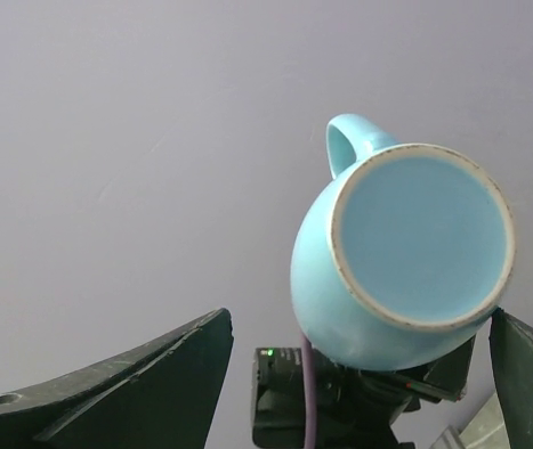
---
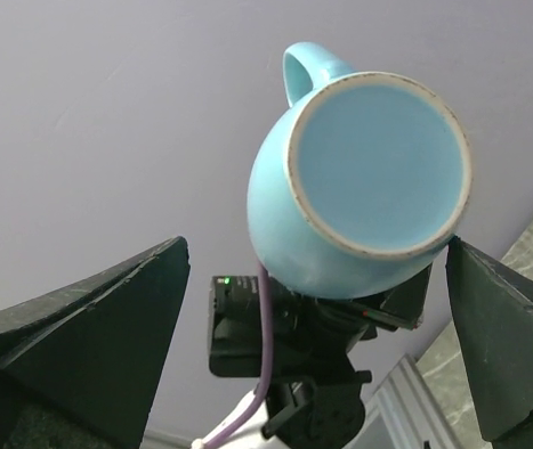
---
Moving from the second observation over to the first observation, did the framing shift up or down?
Up
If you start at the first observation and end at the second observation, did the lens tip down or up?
Down
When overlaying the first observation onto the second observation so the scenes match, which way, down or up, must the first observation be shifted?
Up
